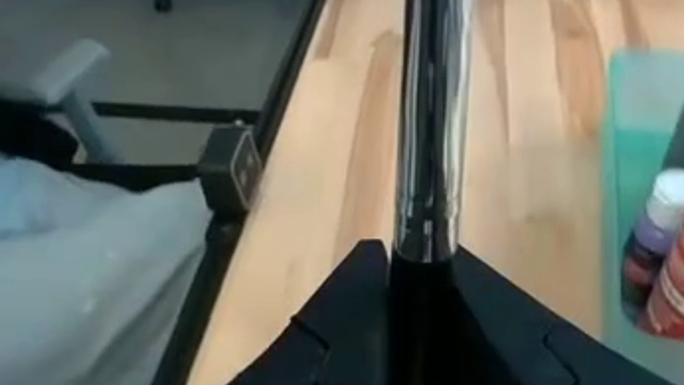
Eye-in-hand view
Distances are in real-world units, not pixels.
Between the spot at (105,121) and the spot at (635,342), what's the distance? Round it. 182 cm.
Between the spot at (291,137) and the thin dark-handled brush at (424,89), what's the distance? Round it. 45 cm.
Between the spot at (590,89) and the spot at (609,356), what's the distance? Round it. 52 cm.
